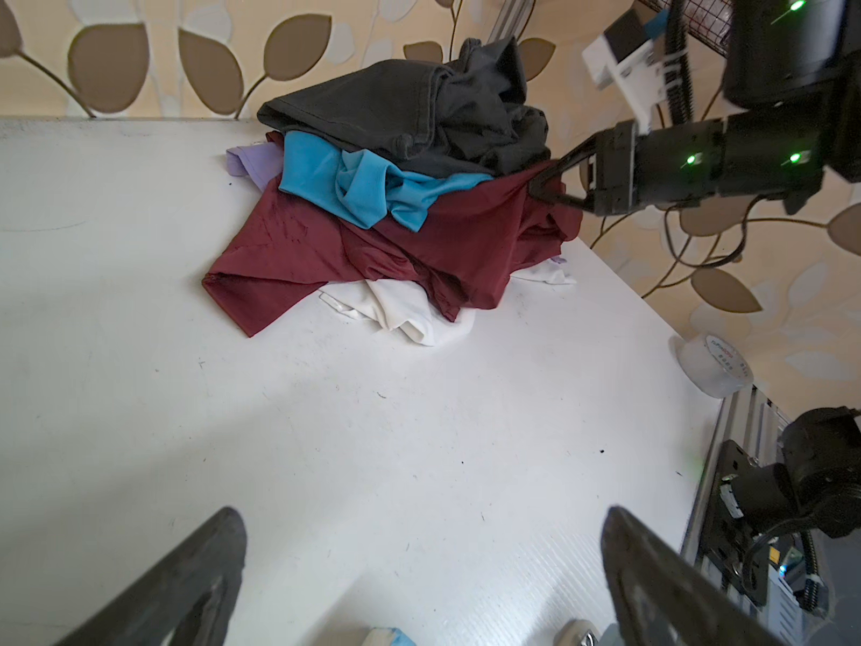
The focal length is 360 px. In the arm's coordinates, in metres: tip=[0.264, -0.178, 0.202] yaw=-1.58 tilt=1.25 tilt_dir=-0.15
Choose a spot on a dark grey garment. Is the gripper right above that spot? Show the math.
Dark grey garment: pixel (445, 119)
Spot straight below the gripper: (308, 621)
Gap right in the image ~ 0.044 m
Gap up in the image ~ 0.405 m
Image right, in the arm's axes = (cos(yaw), sin(yaw)) = (cos(-1.58), sin(-1.58)) = (-0.009, -1.000)
Image up, in the arm's axes = (-sin(yaw), cos(yaw)) = (1.000, -0.009)
Move = gap right * image right + gap up * image up = 0.044 * (-0.009, -1.000) + 0.405 * (1.000, -0.009) = (0.405, -0.048) m
Target = tip + move = (0.264, -0.178) + (0.405, -0.048) = (0.669, -0.226) m
Length of the move = sqrt(0.405**2 + (-0.048)**2) = 0.408 m
Lined up (within 0.02 m)? 0.408 >= 0.02, so no
